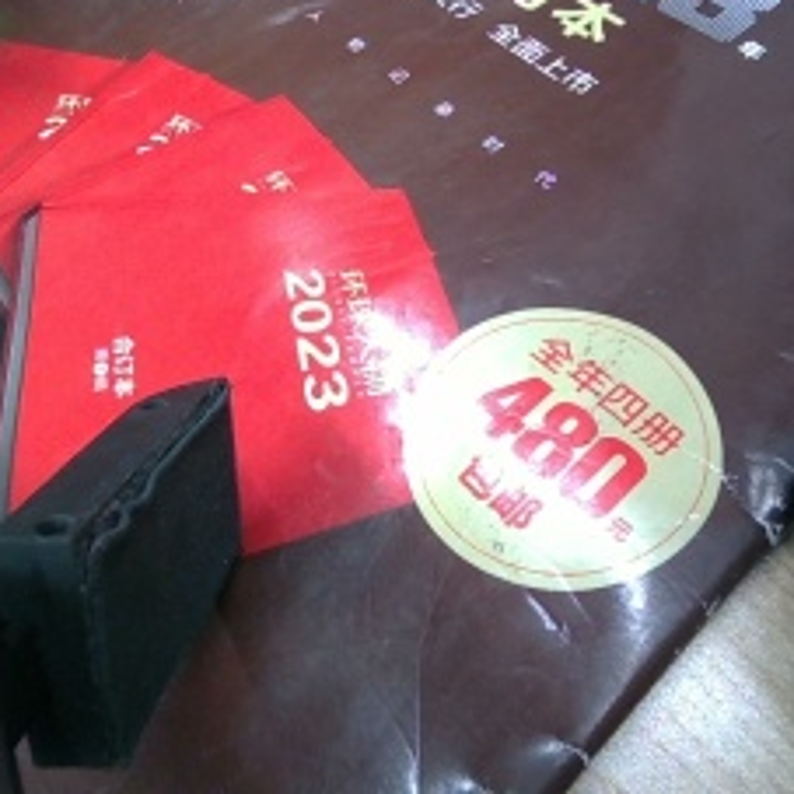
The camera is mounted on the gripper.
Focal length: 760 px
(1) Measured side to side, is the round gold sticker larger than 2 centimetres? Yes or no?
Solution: Yes.
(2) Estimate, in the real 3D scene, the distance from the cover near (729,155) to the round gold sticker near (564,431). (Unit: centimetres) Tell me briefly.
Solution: Somewhere around 5.4 centimetres.
